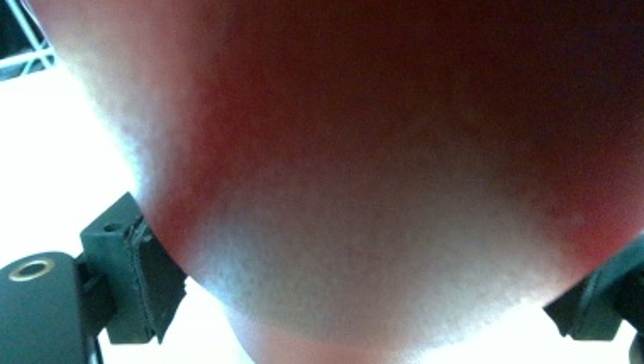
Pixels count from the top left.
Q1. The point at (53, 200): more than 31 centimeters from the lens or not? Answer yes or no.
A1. no

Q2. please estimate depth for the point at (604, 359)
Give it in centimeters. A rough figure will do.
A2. roughly 16 centimeters

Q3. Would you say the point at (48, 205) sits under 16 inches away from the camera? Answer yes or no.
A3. yes

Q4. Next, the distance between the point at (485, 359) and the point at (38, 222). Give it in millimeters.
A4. roughly 235 millimeters

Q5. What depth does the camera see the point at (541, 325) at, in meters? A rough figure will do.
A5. roughly 0.17 meters

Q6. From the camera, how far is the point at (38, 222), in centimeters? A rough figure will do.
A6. roughly 20 centimeters

